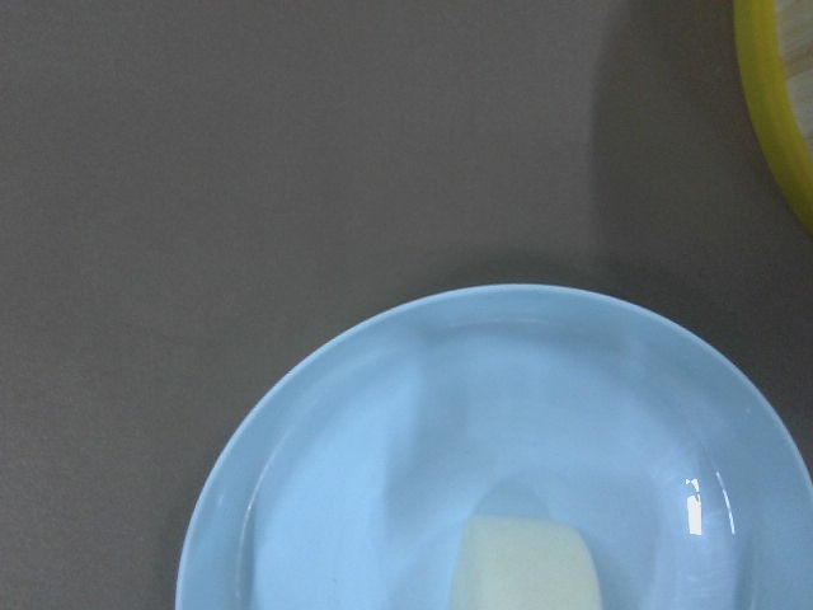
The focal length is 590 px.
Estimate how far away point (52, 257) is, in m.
0.17
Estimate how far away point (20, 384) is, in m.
0.18
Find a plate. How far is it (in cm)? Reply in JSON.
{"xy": [565, 406], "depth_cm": 18.0}
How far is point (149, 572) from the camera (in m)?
0.18
